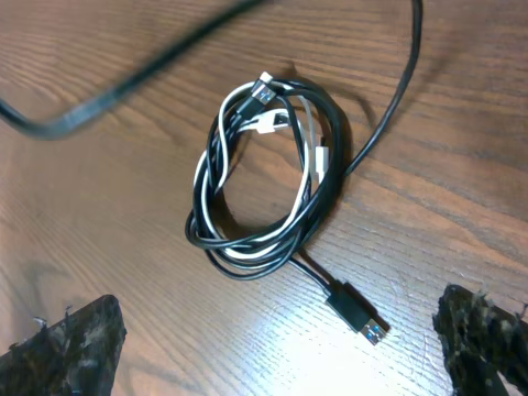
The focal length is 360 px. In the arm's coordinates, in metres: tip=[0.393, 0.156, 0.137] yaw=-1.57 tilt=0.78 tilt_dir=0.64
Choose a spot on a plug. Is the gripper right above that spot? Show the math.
Plug: pixel (359, 314)
Spot straight below the gripper: (392, 288)
Error right in the picture ≈ -0.021 m
Error up in the picture ≈ -0.016 m
Picture right, in the arm's axes = (cos(yaw), sin(yaw)) = (cos(-1.57), sin(-1.57)) = (0.001, -1.000)
Picture up, in the arm's axes = (-sin(yaw), cos(yaw)) = (1.000, 0.001)
Move = error right · picture right + error up · picture up = -0.021 · (0.001, -1.000) + (-0.016) · (1.000, 0.001) = (-0.016, 0.021) m
Goal = tip + move = (0.393, 0.156) + (-0.016, 0.021) = (0.377, 0.177) m
Distance to move = √((-0.016)² + 0.021²) = 0.026 m
Lined up (within 0.02 m)? 0.026 ≥ 0.02, so no
